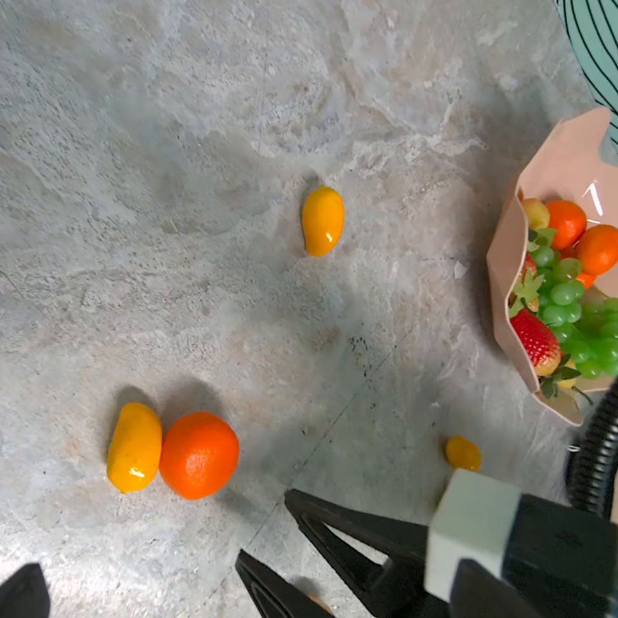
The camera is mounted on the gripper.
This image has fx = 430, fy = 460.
Q: Find the distance between the small yellow-orange oval fruit at (325, 206) and the fruit bowl at (566, 172). A rough figure will do. Spell it out.
A: three hundred two millimetres
Q: The tangerine at (198, 462) — how wide is it in reality? A rough figure will do. Spell it out.
A: forty millimetres
Q: Which has the lower depth value, the fruit bowl at (566, 172) or the small yellow-orange oval fruit at (325, 206)?
A: the small yellow-orange oval fruit
